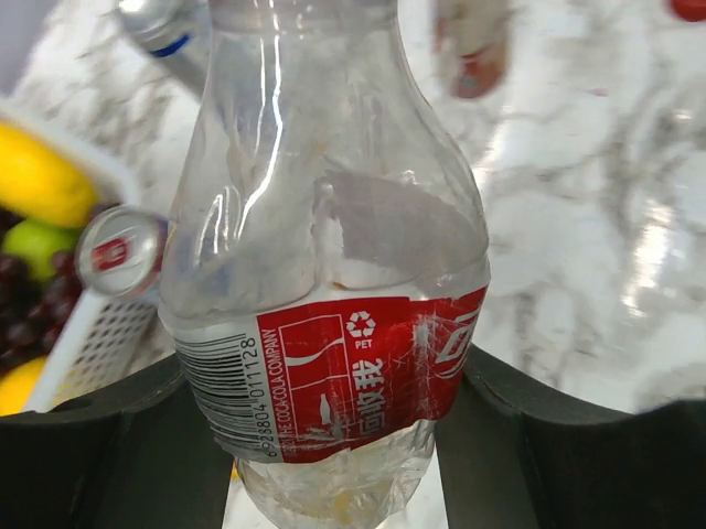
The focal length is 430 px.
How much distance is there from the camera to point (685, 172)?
28.1cm

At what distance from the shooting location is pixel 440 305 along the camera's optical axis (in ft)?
0.238

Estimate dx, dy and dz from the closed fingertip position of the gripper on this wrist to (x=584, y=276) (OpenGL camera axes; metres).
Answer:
(0.159, 0.015, -0.138)

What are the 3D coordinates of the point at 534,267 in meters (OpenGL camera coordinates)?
(0.123, 0.002, -0.297)

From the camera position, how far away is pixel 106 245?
0.236 metres

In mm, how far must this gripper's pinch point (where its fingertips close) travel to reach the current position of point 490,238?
194

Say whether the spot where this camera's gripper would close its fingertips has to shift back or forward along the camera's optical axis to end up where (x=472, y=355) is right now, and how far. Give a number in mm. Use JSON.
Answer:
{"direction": "back", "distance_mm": 43}

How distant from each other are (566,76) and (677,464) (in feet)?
1.133

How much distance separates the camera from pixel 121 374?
1.228 feet

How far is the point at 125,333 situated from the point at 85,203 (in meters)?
0.107

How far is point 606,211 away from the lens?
29.1cm

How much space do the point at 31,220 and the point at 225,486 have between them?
329mm

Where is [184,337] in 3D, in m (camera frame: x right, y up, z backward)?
(-0.027, -0.011, -0.069)

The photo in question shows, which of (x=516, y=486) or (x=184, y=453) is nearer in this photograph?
(x=516, y=486)

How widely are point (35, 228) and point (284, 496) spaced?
1.143 ft

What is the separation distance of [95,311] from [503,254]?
10.71 inches

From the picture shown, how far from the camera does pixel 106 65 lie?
17.99 inches

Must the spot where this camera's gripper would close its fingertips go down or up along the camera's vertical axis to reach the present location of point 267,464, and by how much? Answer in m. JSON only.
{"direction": "down", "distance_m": 0.018}

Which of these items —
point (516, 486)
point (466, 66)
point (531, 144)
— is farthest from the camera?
point (531, 144)

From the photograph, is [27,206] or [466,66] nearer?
[466,66]

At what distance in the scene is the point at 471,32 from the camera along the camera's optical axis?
283mm

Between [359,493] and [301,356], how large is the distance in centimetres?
4.8

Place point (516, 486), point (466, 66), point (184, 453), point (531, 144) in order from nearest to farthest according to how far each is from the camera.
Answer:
point (516, 486) → point (184, 453) → point (466, 66) → point (531, 144)

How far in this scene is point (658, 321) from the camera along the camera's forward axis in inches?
10.65

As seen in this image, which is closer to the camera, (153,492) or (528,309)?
(153,492)

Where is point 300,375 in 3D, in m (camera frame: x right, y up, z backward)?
(-0.009, -0.017, -0.072)

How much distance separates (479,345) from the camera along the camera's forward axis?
11.74 inches
